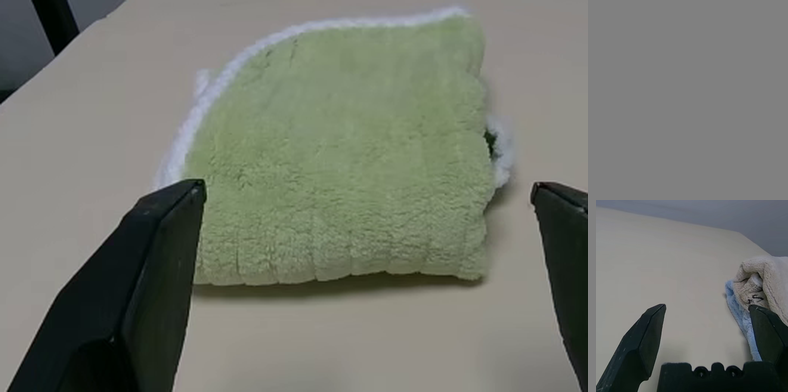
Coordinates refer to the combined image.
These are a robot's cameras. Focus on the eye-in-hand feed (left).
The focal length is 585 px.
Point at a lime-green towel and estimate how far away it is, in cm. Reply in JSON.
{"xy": [346, 154], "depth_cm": 20.5}
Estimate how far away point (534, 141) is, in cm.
26.2
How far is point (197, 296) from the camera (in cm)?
22.0
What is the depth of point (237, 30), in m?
0.460
